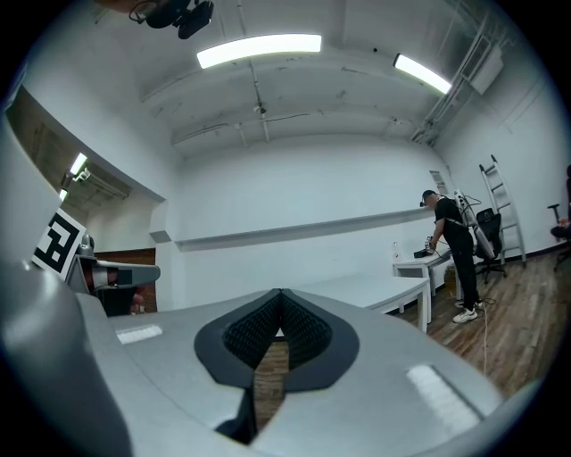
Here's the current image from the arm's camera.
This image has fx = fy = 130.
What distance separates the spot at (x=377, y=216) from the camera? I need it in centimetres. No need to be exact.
Approximately 171 cm.
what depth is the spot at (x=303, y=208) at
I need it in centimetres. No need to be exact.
Approximately 171 cm.
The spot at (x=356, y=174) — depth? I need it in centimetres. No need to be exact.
Approximately 180 cm.
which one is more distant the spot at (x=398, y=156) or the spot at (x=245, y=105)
The spot at (x=398, y=156).
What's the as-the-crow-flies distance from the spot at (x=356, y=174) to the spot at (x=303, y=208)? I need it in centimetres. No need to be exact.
Approximately 99 cm.
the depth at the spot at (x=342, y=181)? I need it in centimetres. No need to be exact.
Approximately 178 cm.
